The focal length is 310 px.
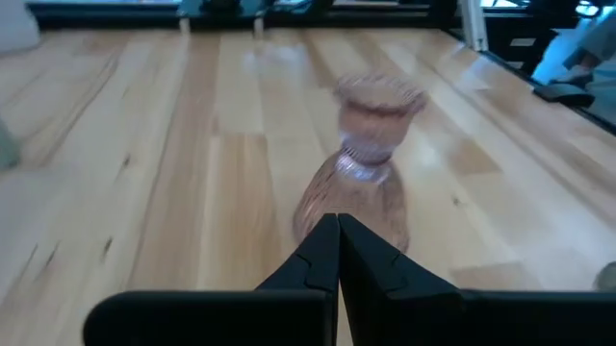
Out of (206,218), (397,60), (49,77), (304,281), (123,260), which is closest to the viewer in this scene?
(304,281)

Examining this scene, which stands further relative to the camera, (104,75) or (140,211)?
(104,75)

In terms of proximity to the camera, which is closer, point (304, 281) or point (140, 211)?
point (304, 281)

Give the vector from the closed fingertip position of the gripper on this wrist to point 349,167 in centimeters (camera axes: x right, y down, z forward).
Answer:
(1.0, -2.3, 4.8)

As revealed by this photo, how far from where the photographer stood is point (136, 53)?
0.401 m

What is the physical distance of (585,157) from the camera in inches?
10.51

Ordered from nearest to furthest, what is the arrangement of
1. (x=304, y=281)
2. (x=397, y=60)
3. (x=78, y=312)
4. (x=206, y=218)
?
(x=304, y=281)
(x=78, y=312)
(x=206, y=218)
(x=397, y=60)

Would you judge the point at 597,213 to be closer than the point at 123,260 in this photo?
No

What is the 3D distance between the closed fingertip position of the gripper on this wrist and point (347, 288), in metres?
0.026

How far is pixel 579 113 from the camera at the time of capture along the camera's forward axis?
1.074ft

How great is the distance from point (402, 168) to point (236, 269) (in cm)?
14.6

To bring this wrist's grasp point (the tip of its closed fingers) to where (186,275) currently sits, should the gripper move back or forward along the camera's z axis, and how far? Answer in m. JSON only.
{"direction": "forward", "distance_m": 0.056}

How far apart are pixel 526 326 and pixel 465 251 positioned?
16.7cm

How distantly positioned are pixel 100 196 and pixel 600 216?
13.38 inches

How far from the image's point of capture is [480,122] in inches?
11.98

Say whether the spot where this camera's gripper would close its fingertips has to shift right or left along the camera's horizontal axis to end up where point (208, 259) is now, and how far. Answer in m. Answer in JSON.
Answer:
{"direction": "left", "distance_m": 0.067}

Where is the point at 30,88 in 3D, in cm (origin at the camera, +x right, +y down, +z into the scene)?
(-28.5, -8.9, 31.4)

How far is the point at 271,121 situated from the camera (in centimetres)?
28.8

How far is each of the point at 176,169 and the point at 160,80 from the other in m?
0.166

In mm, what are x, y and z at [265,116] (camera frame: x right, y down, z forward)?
(-42, -56, 294)

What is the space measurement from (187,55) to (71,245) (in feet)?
0.995

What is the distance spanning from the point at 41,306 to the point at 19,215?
7.5 cm

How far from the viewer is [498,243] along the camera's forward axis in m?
0.191

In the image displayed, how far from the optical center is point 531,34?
577mm

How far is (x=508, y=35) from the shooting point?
1.873ft

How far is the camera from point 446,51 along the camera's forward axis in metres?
0.461

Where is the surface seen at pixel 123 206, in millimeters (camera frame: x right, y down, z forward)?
(-121, 19, 200)
